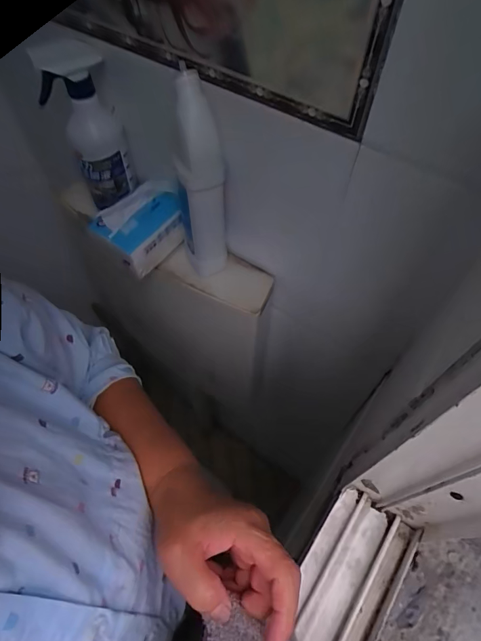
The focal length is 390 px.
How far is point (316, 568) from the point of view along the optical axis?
308 mm

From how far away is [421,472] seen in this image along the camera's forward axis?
9.63 inches

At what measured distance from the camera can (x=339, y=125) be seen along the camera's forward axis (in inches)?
12.88

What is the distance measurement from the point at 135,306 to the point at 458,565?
2.266 feet

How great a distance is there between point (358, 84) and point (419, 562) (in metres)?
0.378

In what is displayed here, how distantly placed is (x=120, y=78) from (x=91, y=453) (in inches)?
16.87

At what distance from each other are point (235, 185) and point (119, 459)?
0.318m

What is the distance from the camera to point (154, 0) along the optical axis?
0.361 m

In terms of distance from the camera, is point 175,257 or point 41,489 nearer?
point 41,489

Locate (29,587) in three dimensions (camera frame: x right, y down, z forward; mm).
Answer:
(-113, 143, 207)

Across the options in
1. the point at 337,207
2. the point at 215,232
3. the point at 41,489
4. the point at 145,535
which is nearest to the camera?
the point at 41,489

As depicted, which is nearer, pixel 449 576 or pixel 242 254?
pixel 449 576

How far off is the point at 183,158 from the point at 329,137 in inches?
5.63

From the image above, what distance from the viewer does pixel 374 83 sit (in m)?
0.284

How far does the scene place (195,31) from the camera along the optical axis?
354 millimetres

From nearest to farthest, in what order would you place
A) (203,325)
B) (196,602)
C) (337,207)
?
1. (196,602)
2. (337,207)
3. (203,325)

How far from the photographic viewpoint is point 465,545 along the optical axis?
319 millimetres

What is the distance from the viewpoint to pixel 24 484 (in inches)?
8.81

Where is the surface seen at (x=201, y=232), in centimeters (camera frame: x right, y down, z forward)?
(-4.8, -10.7, 47.2)

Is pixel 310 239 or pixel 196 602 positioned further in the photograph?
pixel 310 239

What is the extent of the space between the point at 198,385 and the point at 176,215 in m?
0.444

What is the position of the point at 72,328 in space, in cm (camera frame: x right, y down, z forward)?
(-16.0, 0.7, 37.0)

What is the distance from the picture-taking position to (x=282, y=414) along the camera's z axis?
82.8 centimetres
